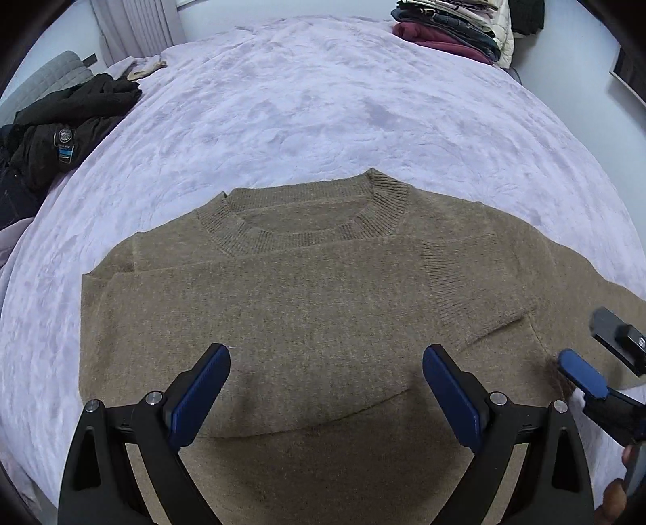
How far back from the lens is the point at (299, 303), in cm? Write numbers in words.
Seventeen centimetres
What's the depth to the point at (206, 78), in cm? Write numbers in words.
Thirty-seven centimetres
How much further away from here is the point at (478, 107) than the point at (496, 149), in cm? Write numbers in words.
Four centimetres
